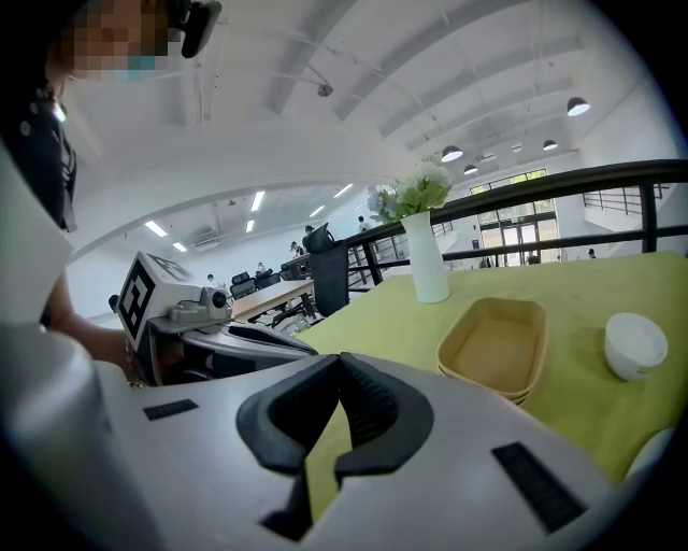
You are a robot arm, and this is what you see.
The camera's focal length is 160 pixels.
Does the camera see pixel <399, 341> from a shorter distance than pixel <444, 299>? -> Yes.
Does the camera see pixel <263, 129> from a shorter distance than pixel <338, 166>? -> Yes.
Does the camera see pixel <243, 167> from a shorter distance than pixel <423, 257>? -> No.
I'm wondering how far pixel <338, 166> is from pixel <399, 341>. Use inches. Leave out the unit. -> 130.1
